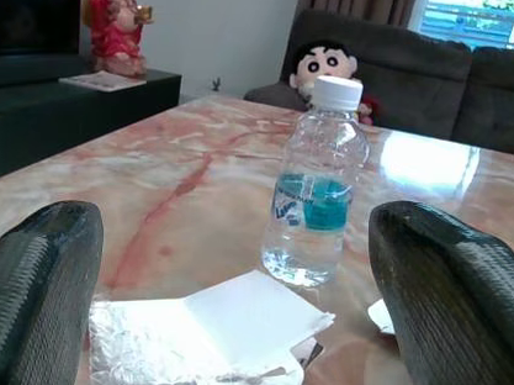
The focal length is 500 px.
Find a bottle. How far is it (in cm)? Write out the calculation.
Location: (326, 152)
Endpoints: (281, 171), (351, 190)
Size in the image = √((351 - 281)² + (190 - 171)²) = 73 px
Actual size ≈ 4.5 cm
Distance = focal length × actual size / size in the image = 500 × 4.5 / 73 = 30.8 cm
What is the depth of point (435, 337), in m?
0.074
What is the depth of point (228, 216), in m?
0.424
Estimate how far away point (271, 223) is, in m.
0.332
